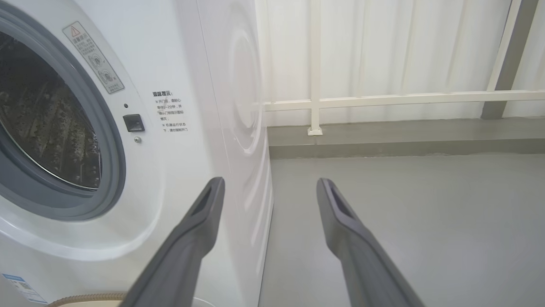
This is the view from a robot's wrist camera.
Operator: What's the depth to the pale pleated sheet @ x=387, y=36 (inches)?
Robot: about 41.3 in
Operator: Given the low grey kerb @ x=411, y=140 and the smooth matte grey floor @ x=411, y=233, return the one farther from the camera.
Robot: the low grey kerb
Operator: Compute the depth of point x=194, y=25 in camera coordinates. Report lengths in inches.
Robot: about 9.6 in
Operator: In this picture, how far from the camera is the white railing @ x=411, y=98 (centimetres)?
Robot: about 110.9 cm
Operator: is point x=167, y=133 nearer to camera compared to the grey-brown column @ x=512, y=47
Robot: yes
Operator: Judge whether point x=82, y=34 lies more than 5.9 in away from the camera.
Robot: yes
